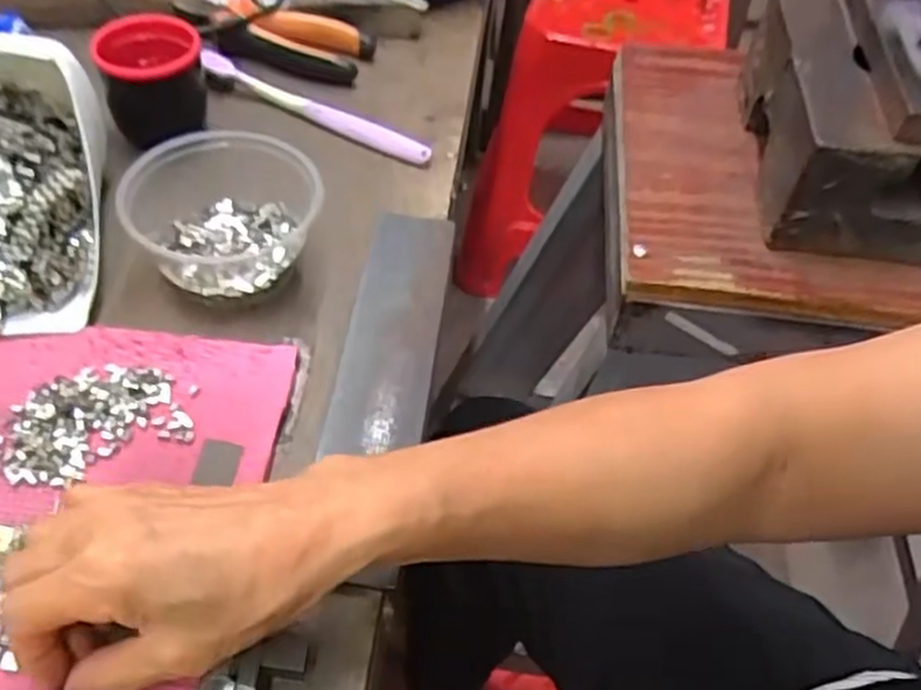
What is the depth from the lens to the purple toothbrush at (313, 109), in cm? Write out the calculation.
Edges: (200, 58), (429, 161)
Actual size parallel to the image plane ≈ 17.0 cm
Size in the image = √((429 - 200)² + (161 - 58)²) = 251 px
Focal length ≈ 820 px
Depth = focal length × actual size / size in the image = 820 × 17.0 / 251 = 55.5 cm
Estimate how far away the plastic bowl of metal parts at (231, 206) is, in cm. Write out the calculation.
Edges: (113, 202), (323, 202)
Actual size parallel to the image plane ≈ 11.8 cm
Size in the image = 323 - 113 = 210 px
Depth = focal length × actual size / size in the image = 820 × 11.8 / 210 = 46.1 cm
